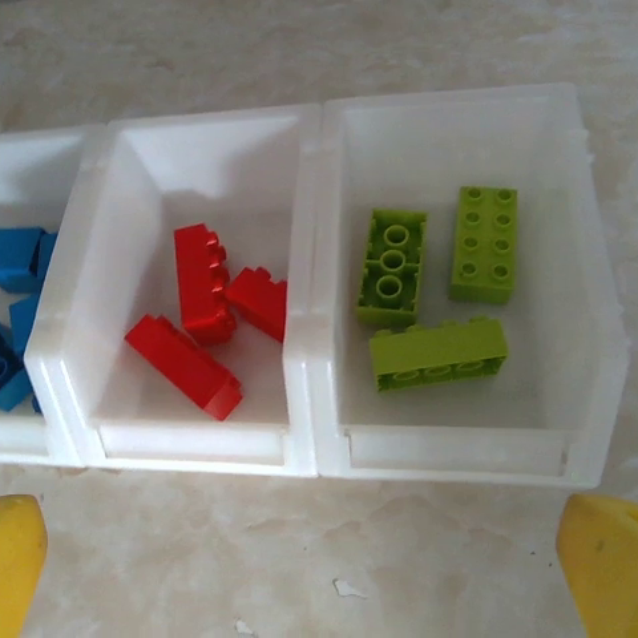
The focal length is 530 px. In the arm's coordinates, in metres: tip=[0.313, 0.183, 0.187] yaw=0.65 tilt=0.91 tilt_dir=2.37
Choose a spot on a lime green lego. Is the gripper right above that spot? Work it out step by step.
Lime green lego: at (487, 225)
Going straight down, the gripper lands at: (372, 554)
Gap right in the image ≈ 0.075 m
Gap up in the image ≈ 0.164 m
Image right, in the arm's axes = (cos(yaw), sin(yaw)) = (cos(0.65), sin(0.65)) = (0.796, 0.605)
Image up, in the arm's axes = (-sin(yaw), cos(yaw)) = (-0.605, 0.796)
Move = gap right · image right + gap up · image up = 0.075 · (0.796, 0.605) + 0.164 · (-0.605, 0.796) = (-0.040, 0.176) m
Goal = tip + move = (0.313, 0.183) + (-0.040, 0.176) = (0.273, 0.359) m
Length of the move = √((-0.040)² + 0.176²) = 0.180 m
Lined up (within 0.02 m)? 0.180 ≥ 0.02, so no
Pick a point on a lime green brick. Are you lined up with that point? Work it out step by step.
Lime green brick: at (388, 295)
Going straight down, the gripper lands at: (372, 554)
Gap right in the image ≈ 0.018 m
Gap up in the image ≈ 0.124 m
Image right, in the arm's axes = (cos(yaw), sin(yaw)) = (cos(0.65), sin(0.65)) = (0.796, 0.605)
Image up, in the arm's axes = (-sin(yaw), cos(yaw)) = (-0.605, 0.796)
Move = gap right · image right + gap up · image up = 0.018 · (0.796, 0.605) + 0.124 · (-0.605, 0.796) = (-0.061, 0.110) m
Goal = tip + move = (0.313, 0.183) + (-0.061, 0.110) = (0.252, 0.293) m
Length of the move = √((-0.061)² + 0.110²) = 0.126 m
Lined up (within 0.02 m)? 0.126 ≥ 0.02, so no
